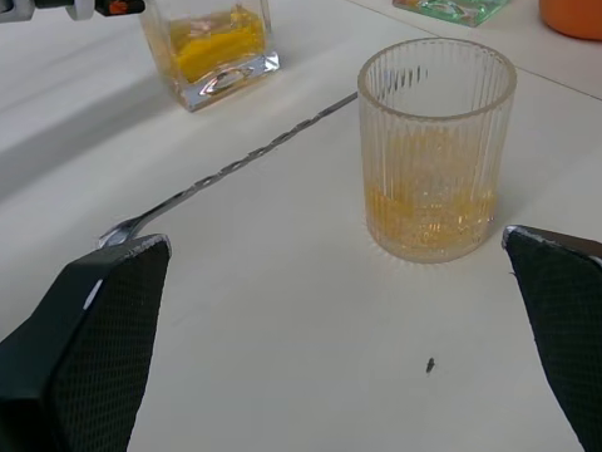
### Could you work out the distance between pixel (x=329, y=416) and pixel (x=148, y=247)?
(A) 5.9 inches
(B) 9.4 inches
(A)

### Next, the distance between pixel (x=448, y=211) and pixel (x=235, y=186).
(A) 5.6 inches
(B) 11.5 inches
(A)

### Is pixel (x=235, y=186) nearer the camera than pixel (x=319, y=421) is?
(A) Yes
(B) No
(B)

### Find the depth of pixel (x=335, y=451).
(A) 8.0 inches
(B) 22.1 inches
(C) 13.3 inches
(A)

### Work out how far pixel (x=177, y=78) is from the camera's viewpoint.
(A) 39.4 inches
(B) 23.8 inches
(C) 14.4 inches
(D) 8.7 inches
(C)

